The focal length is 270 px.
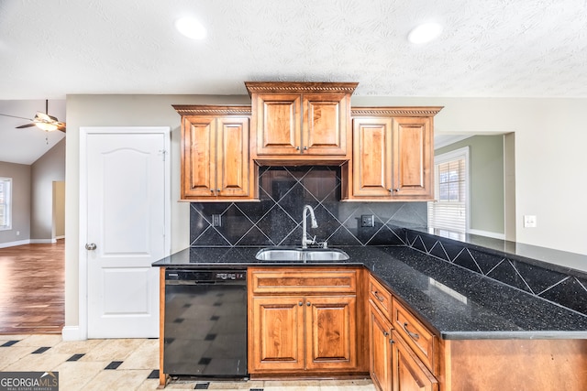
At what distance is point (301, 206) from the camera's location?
106 inches

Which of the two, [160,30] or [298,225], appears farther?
[298,225]

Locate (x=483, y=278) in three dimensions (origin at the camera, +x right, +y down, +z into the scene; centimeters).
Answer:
(113, 49, 162)

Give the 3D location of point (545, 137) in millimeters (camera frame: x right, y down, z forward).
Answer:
(2519, -578, 2734)

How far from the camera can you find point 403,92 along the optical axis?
2641 millimetres

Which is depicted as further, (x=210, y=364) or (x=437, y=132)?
(x=437, y=132)

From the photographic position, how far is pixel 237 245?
266 cm

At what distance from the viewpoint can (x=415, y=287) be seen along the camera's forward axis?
144 cm

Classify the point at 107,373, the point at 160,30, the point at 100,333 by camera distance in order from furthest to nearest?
the point at 100,333 → the point at 107,373 → the point at 160,30

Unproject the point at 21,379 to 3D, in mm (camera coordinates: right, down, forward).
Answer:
(-2035, 1379, 2045)

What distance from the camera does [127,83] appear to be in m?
2.45

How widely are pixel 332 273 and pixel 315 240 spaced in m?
0.65

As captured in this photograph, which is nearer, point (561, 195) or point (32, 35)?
point (32, 35)

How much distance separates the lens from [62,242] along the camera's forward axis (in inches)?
363

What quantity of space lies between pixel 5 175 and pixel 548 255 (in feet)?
38.0

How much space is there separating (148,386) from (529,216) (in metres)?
3.66

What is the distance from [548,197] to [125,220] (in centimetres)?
416

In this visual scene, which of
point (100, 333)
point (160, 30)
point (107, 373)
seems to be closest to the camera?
point (160, 30)

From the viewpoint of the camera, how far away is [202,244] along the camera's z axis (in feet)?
8.70

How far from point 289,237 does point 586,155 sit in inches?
121

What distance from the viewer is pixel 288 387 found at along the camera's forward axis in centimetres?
196

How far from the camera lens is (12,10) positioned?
155 centimetres

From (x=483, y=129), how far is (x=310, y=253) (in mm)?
2120
